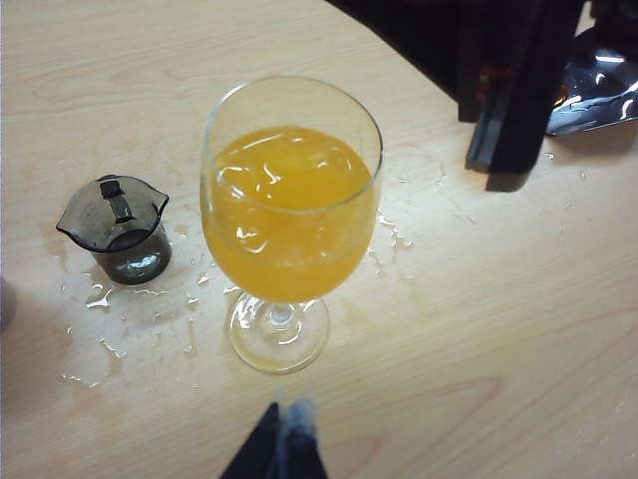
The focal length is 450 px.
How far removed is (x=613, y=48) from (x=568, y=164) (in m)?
0.161

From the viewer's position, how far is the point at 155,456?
28.3cm

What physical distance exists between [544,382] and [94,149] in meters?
0.408

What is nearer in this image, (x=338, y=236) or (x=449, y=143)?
(x=338, y=236)

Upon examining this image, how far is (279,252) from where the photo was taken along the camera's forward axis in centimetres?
17.0

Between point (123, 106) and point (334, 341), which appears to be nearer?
point (334, 341)

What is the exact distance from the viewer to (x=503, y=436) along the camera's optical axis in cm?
31.4

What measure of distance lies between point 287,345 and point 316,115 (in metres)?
0.188

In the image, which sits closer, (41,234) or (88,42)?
(41,234)

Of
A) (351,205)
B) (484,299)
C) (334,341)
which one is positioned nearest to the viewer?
(351,205)

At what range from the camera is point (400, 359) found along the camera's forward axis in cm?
33.2

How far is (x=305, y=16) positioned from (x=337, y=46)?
5.7 centimetres

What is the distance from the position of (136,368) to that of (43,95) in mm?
274

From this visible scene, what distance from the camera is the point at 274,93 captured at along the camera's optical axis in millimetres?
180

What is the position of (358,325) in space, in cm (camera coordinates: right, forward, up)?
(2.3, 34.1, -6.4)

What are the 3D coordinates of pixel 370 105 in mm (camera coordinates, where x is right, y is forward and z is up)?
(43, 458, 137)

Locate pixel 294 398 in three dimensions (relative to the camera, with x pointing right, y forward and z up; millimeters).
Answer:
(-22, 310, -108)

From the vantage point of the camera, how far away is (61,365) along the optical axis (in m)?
0.302

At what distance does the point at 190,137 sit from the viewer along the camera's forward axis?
410 mm

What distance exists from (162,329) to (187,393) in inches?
1.93

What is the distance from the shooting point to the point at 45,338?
309mm

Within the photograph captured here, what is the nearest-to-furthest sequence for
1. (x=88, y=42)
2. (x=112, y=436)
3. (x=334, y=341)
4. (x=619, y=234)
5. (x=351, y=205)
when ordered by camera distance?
1. (x=351, y=205)
2. (x=112, y=436)
3. (x=334, y=341)
4. (x=619, y=234)
5. (x=88, y=42)

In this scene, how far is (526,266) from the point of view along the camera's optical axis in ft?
1.266
